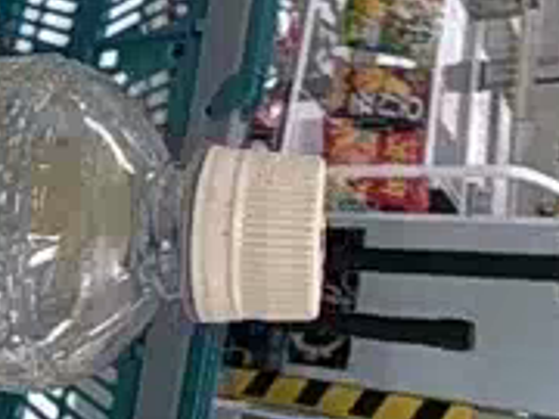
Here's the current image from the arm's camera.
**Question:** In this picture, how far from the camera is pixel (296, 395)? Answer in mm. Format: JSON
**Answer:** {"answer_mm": 2181}

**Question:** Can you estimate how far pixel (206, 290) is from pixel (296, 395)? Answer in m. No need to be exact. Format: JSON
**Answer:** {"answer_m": 2.13}

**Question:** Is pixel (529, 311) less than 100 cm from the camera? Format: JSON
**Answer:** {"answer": false}

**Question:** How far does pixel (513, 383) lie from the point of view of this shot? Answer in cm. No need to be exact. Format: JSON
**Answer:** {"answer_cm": 191}

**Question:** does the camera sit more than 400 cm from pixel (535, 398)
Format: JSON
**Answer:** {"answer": false}

